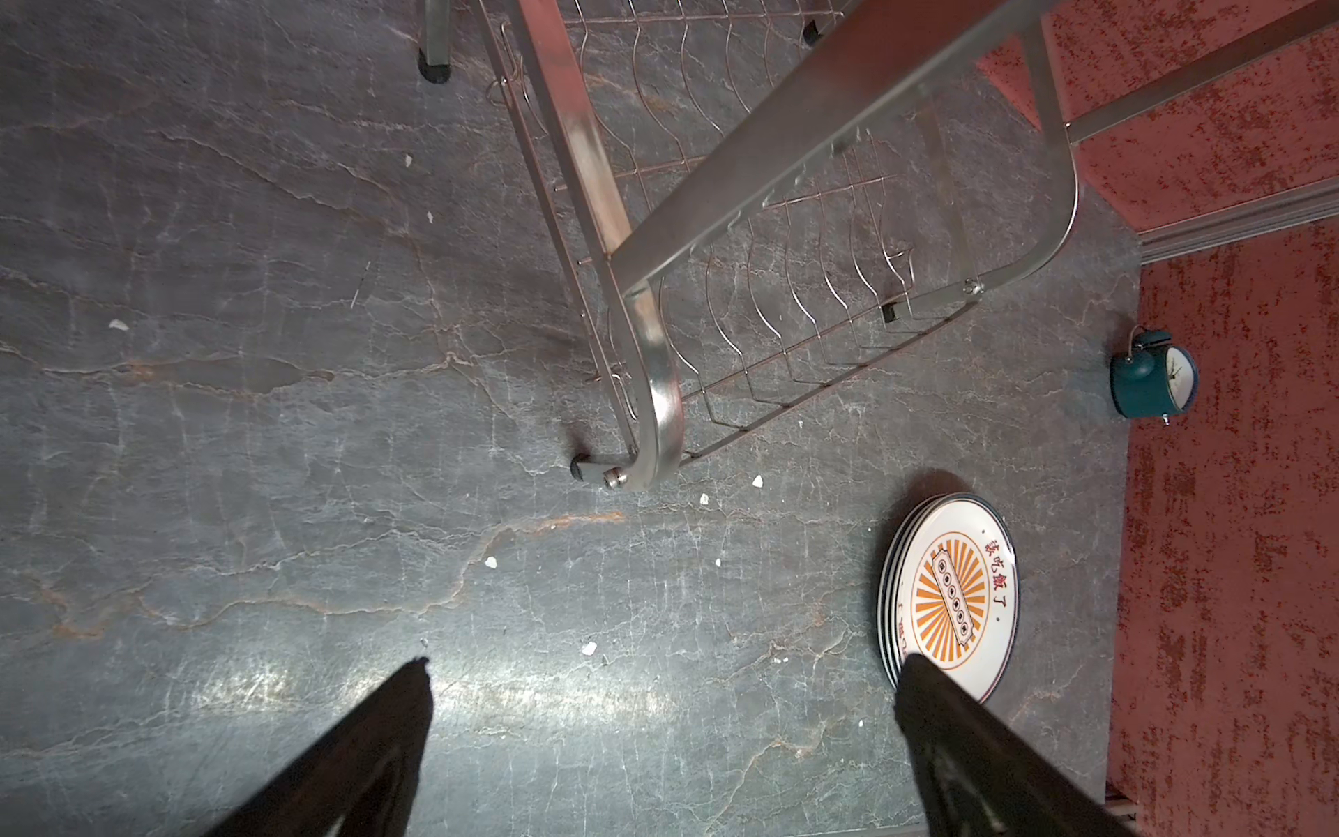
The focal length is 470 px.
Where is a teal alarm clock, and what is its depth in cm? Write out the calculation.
Pixel: (1155, 373)
Endpoints: (1149, 416), (1159, 331)
Size in the image = sqrt((1159 - 1149)^2 + (416 - 331)^2) = 86 px
Actual size: about 10.0 cm
Distance = focal length * actual size / size in the image = 470 * 10.0 / 86 = 54.7 cm
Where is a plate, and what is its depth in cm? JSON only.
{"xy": [950, 600], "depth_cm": 42.0}
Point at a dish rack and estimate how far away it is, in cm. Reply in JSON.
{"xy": [694, 114], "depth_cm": 34.2}
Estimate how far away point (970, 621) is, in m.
0.431
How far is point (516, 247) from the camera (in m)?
0.281
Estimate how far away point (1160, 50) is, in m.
0.478
